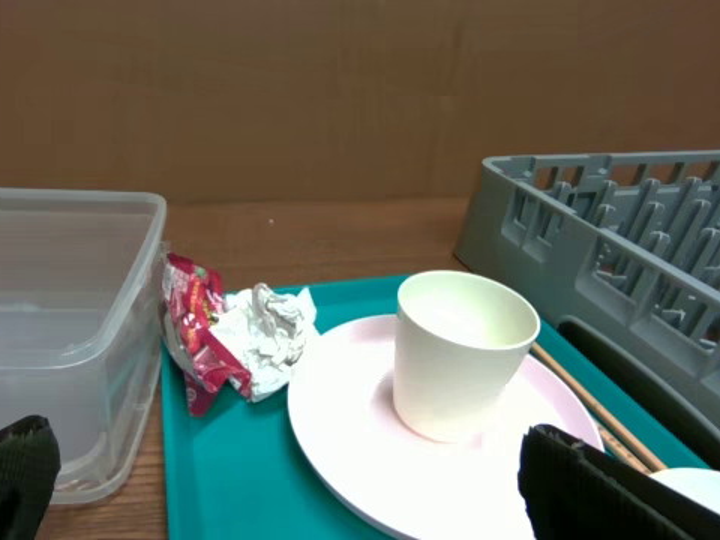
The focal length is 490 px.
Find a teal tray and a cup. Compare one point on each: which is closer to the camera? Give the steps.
Teal tray: at (248, 492), depth ≈ 26.5 cm
Cup: at (467, 327), depth ≈ 30.5 cm
Comparison: 26.5 < 30.5
Closer: teal tray
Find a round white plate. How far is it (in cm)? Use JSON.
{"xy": [428, 488], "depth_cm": 27.0}
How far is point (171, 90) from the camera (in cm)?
54.5
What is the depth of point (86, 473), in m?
0.253
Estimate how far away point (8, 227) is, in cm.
35.8
